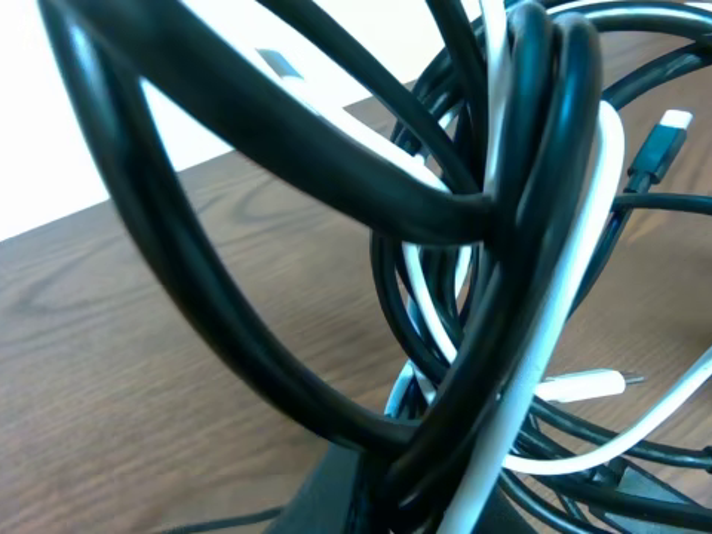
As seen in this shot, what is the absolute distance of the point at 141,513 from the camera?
0.337m

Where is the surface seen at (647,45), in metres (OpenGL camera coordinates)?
(0.413, 0.315, -0.642)

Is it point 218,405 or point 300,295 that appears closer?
point 218,405

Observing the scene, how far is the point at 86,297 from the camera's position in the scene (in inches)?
17.91

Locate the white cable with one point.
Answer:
[591,223]

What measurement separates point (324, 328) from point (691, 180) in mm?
416

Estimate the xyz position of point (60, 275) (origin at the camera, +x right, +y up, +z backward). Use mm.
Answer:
(-274, -8, -474)

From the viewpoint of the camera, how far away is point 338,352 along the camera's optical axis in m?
0.397

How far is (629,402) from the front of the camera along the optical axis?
1.134ft

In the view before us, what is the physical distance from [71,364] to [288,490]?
21.4 centimetres

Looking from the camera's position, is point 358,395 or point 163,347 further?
point 163,347

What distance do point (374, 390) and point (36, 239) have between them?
14.79 inches

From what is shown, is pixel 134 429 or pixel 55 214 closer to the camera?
pixel 134 429

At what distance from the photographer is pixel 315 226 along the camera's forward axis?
0.485 metres

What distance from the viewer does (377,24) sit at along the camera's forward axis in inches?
21.68

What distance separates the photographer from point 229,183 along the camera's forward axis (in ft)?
1.751

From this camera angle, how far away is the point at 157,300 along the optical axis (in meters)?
0.447

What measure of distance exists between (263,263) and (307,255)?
0.042 meters
